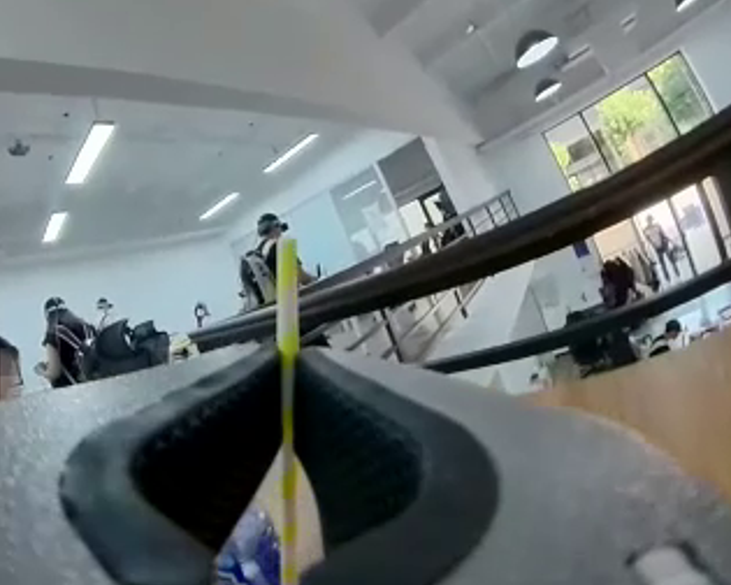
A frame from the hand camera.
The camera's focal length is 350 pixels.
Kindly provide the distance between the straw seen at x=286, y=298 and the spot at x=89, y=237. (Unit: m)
6.471 metres.

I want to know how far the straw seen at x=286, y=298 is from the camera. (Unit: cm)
10.8 centimetres.

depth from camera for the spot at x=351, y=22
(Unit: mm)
3172 millimetres.

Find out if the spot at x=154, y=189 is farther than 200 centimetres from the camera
Yes.

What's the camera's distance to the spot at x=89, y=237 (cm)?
470.5 centimetres.

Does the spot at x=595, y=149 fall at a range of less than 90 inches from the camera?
No.

